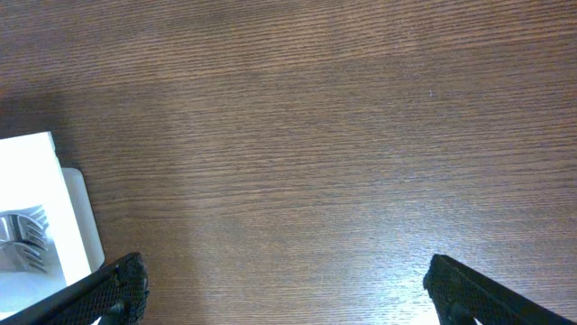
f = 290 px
How far to the left or right of where the gripper is pointing is the fork @ (21, 257)? (in cm) Answer in JSON. Positive means right.

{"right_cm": -21.3}

how far till the fingertips are even with the fork @ (21, 257)
(in cm) Answer in JSON.

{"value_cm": 10.7}

